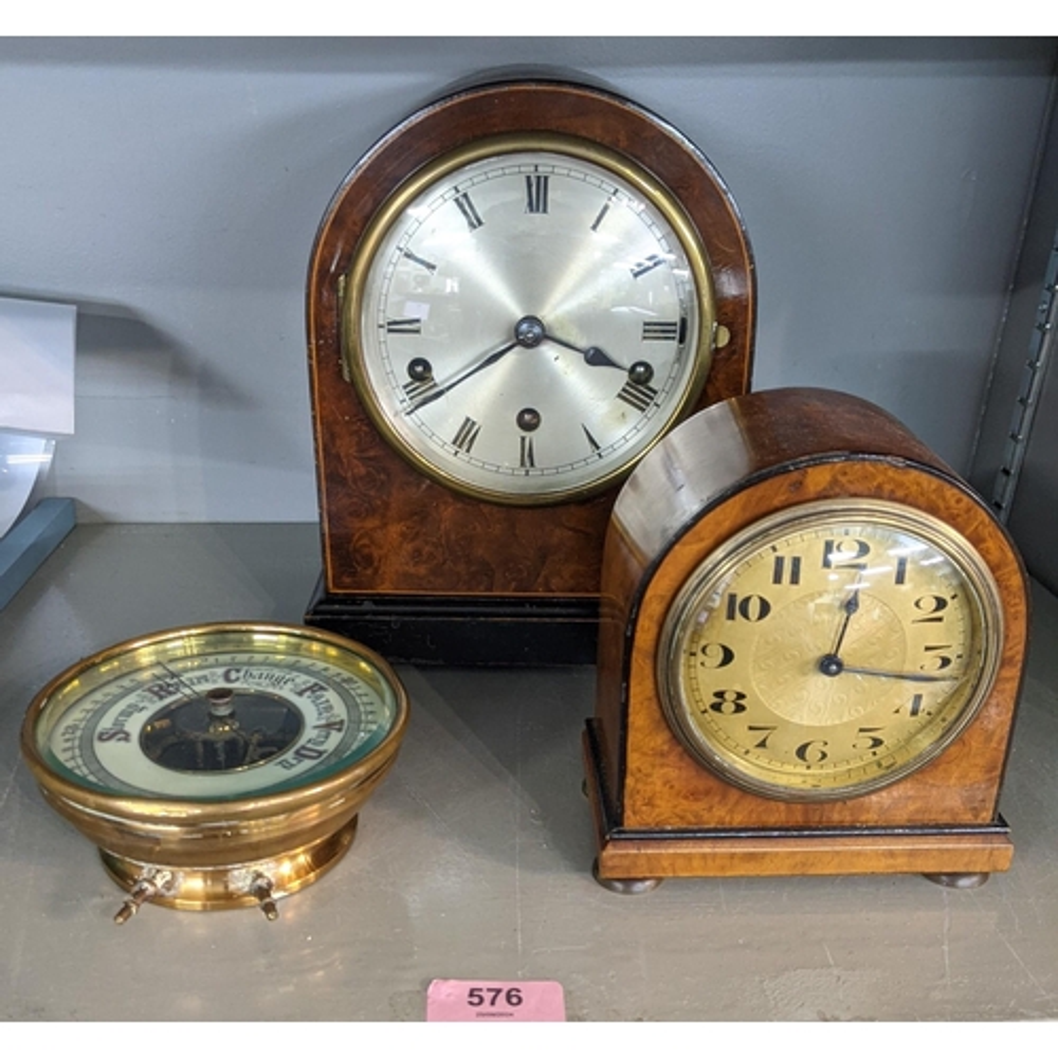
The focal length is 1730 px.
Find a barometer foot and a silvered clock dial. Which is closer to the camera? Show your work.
Barometer foot: pixel (227, 879), depth ≈ 70.8 cm
Silvered clock dial: pixel (527, 318), depth ≈ 81.2 cm
Compare the depths: 70.8 < 81.2
Closer: barometer foot
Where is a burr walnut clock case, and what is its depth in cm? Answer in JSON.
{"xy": [506, 360], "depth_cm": 82.1}
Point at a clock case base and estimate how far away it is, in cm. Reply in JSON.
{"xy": [783, 847], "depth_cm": 71.7}
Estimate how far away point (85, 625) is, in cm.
91.3
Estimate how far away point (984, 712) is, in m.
0.708
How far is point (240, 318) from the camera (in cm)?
99.3
